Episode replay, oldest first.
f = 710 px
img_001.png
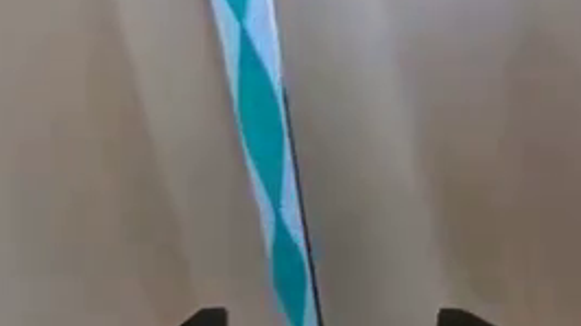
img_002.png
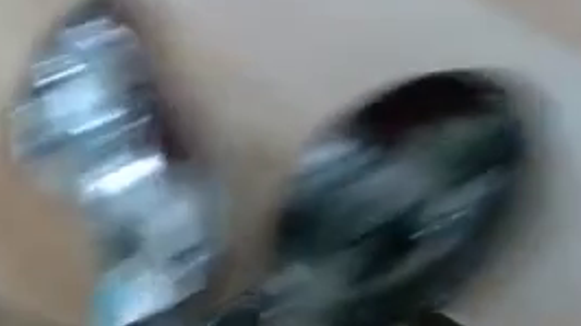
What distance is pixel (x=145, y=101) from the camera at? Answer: roughly 18 centimetres
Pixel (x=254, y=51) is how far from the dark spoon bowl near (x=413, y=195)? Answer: roughly 7 centimetres
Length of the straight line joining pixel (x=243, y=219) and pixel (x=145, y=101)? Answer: roughly 4 centimetres
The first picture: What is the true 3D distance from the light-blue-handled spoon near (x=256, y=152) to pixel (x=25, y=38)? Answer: roughly 4 centimetres
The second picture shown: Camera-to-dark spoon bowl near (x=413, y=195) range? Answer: roughly 12 centimetres
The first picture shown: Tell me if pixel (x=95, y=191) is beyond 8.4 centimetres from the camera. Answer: yes
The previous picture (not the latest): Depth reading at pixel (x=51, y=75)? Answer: roughly 12 centimetres
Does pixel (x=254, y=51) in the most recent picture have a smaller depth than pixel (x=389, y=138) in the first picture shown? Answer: no
